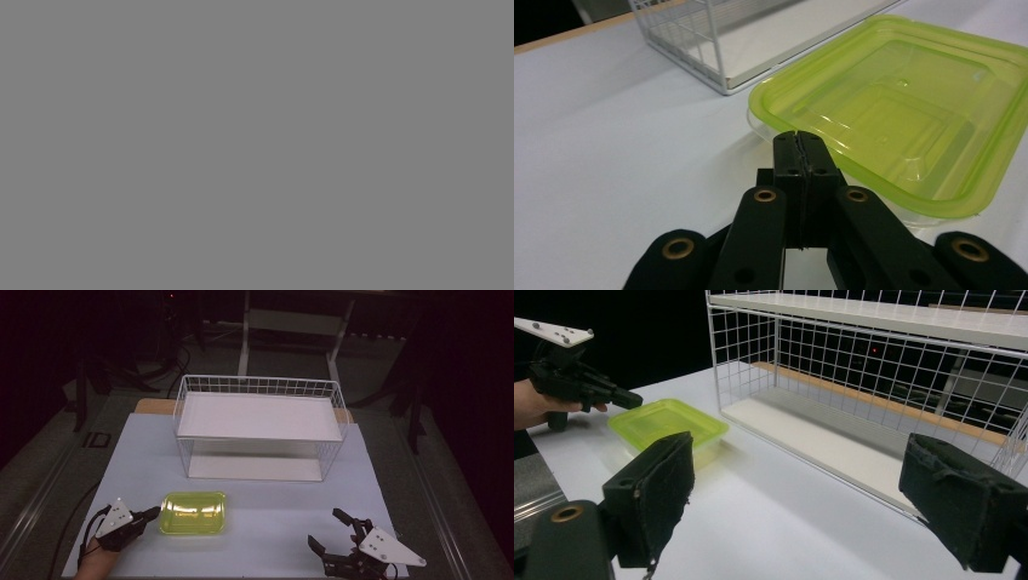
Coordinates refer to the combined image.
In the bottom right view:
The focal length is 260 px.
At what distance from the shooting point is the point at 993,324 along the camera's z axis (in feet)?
0.770

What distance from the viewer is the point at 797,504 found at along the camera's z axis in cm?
31.1

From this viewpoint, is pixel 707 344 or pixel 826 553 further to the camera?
pixel 707 344

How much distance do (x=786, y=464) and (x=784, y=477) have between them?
27 millimetres

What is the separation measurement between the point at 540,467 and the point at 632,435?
1488mm

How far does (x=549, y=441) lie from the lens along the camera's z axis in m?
0.411

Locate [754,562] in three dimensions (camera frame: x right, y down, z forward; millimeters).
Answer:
(-15, 121, 248)

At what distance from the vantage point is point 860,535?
27.5 cm

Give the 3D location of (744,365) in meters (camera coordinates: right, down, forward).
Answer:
(-0.075, -0.194, 0.737)

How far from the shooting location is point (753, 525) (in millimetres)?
284

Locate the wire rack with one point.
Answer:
[877, 380]

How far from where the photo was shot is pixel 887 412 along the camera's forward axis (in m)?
0.511

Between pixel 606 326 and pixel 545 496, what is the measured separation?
974mm

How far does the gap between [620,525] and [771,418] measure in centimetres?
39.6

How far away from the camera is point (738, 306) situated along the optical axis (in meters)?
0.355

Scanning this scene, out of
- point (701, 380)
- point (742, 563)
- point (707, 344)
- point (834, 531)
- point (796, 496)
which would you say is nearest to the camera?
point (742, 563)

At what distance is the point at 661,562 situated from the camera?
0.246 m

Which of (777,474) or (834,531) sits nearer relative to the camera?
(834,531)
